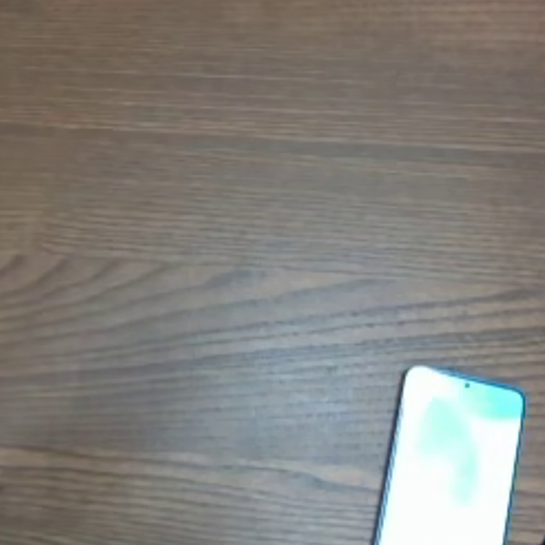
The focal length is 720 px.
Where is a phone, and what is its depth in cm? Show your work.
Location: (441, 523)
Endpoints: (383, 498), (508, 518)
Apparent size = √((508 − 383)² + (518 − 498)²) = 127 px
Real size ≈ 7.5 cm
Depth = focal length × real size / apparent size = 720 × 7.5 / 127 = 42.5 cm
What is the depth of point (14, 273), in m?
0.462
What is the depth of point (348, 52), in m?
0.494
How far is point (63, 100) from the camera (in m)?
0.485
